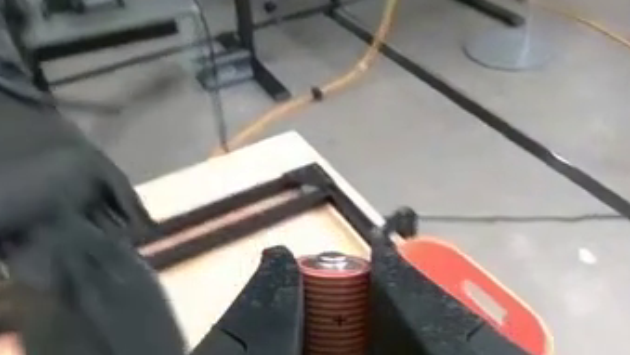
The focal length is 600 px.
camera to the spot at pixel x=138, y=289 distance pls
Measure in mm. 240
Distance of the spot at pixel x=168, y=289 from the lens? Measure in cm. 76.1
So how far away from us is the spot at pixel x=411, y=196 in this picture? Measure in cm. 223.0
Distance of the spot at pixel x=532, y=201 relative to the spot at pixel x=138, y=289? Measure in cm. 213.1
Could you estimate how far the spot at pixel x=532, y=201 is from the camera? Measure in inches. 86.5
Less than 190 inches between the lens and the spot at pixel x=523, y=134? yes
